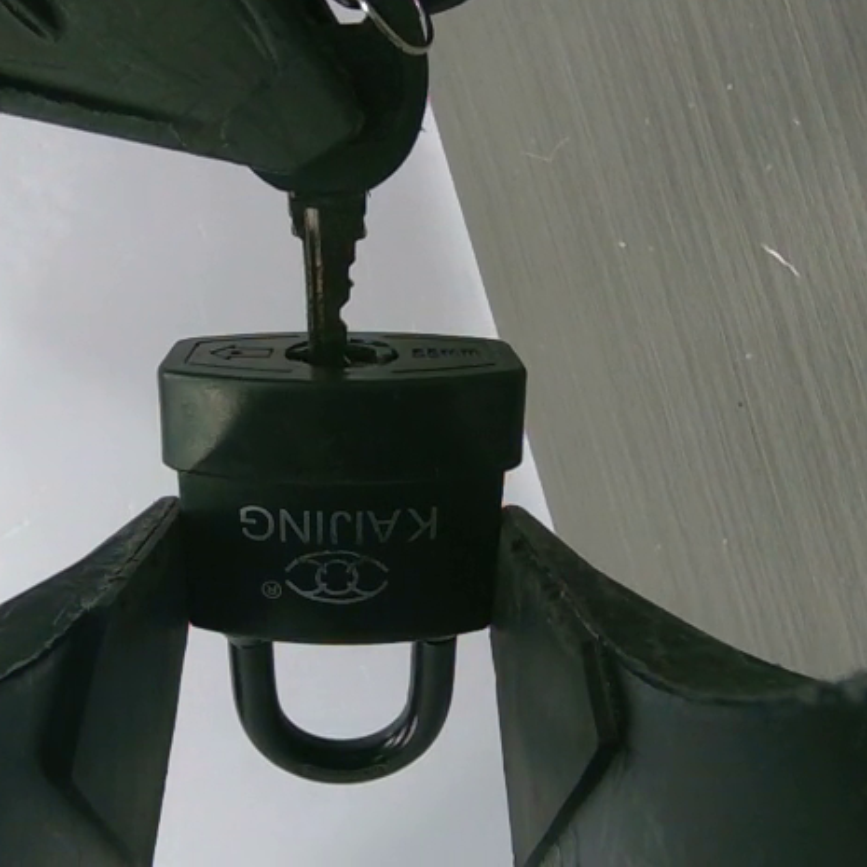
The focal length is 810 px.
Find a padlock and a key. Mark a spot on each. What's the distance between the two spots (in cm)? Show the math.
Padlock: pixel (342, 465), depth ≈ 11.9 cm
Key: pixel (325, 215), depth ≈ 11.3 cm
Gap in the image plane ≈ 3.5 cm
Depth gap = 11.9 - 11.3 = 0.6 cm
Total distance = √(gap in the image plane² + depth gap²) = √(3.5² + 0.6²) = 3.6 cm
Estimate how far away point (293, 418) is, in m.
0.117
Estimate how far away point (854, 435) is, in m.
0.357
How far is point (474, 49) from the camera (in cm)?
58.8
